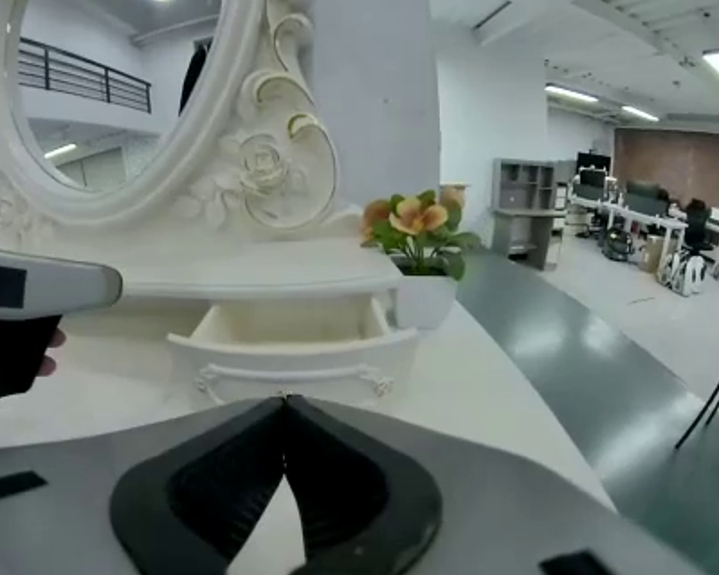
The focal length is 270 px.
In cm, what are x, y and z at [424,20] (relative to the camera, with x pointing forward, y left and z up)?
(26.9, -10.8, 33.8)

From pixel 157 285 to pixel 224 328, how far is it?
2.95 inches

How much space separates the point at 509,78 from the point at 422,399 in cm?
420.1

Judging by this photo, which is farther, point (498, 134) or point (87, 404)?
point (498, 134)

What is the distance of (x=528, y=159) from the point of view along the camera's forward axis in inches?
129.21

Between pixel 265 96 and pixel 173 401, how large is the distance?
1.064 feet

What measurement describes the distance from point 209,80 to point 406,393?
1.217 feet

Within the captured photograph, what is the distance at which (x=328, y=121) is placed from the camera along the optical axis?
30.2cm

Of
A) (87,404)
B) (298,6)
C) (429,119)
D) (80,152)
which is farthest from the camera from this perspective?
(80,152)

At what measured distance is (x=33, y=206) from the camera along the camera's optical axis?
214 millimetres

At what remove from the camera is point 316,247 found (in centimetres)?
29.6

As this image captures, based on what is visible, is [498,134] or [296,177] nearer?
[296,177]

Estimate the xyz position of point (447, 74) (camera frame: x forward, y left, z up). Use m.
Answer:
(2.789, -1.207, 2.489)

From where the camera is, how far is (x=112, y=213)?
256 mm

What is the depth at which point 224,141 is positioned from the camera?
0.847 ft

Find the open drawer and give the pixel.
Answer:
[285, 341]

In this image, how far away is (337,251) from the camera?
28.3 centimetres

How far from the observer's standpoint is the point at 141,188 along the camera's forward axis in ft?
0.819
